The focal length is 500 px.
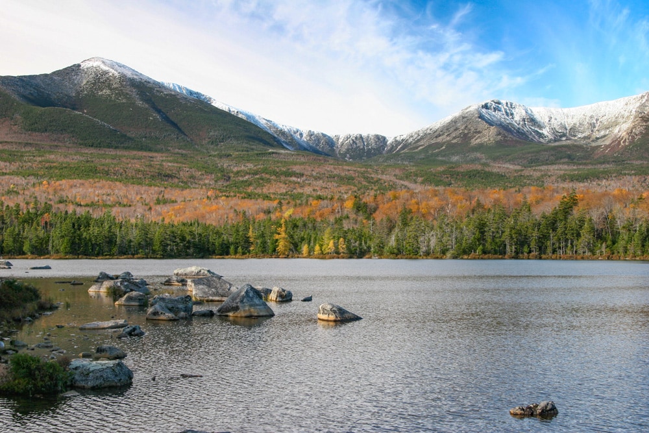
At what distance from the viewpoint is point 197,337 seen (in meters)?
34.2

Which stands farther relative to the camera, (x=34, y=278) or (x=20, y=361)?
(x=34, y=278)

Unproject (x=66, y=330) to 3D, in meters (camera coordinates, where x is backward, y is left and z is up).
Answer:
(-34.91, 18.11, -8.02)

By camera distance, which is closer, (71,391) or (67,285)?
(71,391)

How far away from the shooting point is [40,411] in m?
19.4

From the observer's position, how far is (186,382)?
77.0 ft

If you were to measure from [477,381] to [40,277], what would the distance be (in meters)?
76.8

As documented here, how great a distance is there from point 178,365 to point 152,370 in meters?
1.56

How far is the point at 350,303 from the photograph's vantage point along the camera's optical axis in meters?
51.8

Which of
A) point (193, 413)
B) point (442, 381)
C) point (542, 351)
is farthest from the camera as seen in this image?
point (542, 351)

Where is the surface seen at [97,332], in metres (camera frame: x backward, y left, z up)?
(-35.03, 16.02, -8.18)

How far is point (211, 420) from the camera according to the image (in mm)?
18797

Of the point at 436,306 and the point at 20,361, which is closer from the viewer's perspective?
the point at 20,361

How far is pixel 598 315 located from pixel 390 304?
1874cm

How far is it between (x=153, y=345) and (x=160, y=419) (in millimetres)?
13648

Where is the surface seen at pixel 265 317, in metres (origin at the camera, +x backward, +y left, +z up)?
(-42.66, 5.04, -8.68)

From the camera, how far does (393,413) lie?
19734 millimetres

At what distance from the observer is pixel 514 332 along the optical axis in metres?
35.7

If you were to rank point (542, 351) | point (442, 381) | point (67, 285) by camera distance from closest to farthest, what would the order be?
point (442, 381), point (542, 351), point (67, 285)

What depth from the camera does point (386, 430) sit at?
17938mm

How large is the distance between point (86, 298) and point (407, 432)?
153 feet

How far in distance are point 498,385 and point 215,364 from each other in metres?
14.5

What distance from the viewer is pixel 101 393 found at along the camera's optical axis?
72.0 ft
